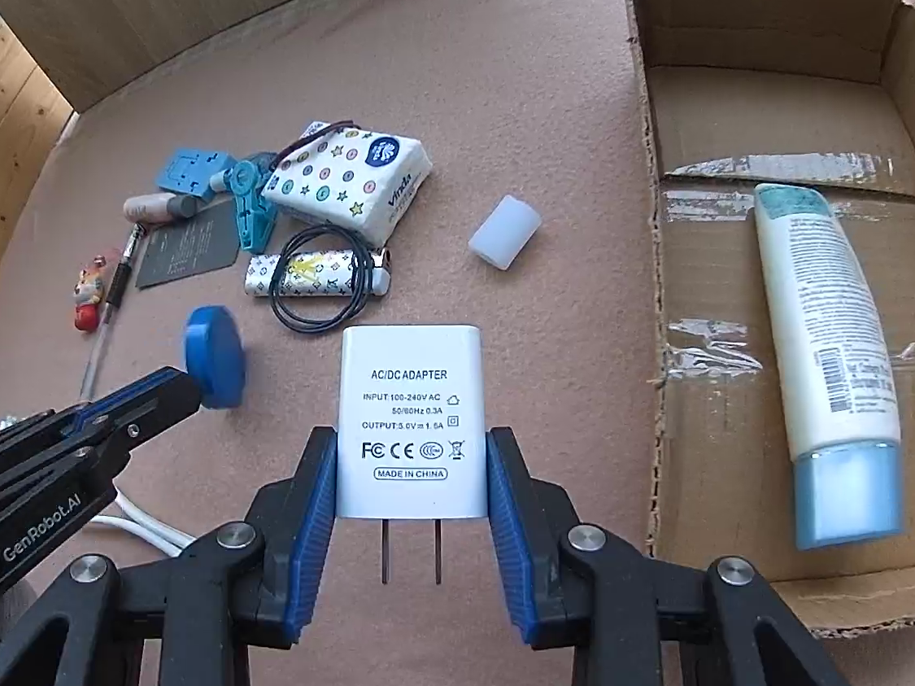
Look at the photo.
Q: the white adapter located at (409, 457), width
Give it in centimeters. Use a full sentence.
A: In reality, the white adapter located at (409, 457) is 3.2 cm wide.
